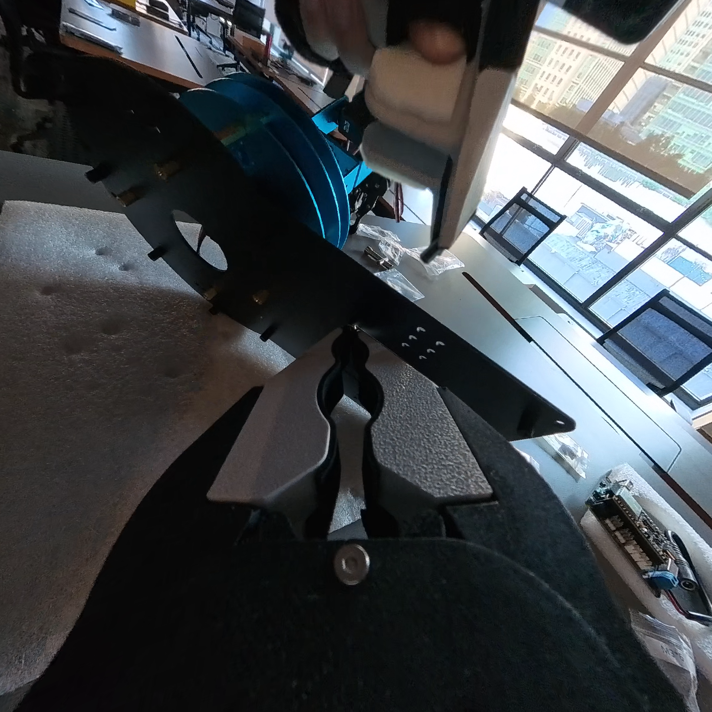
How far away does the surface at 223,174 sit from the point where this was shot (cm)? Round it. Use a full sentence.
The range from the camera to the surface at 223,174 is 12 centimeters.
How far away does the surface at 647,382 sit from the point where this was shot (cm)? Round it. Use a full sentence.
The range from the camera to the surface at 647,382 is 181 centimeters.
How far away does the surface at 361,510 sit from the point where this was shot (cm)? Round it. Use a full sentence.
The range from the camera to the surface at 361,510 is 19 centimeters.
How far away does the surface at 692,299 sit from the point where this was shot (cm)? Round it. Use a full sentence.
The range from the camera to the surface at 692,299 is 242 centimeters.
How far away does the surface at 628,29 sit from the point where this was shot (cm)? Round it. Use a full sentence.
The range from the camera to the surface at 628,29 is 15 centimeters.
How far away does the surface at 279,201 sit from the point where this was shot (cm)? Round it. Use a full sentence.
The range from the camera to the surface at 279,201 is 17 centimeters.
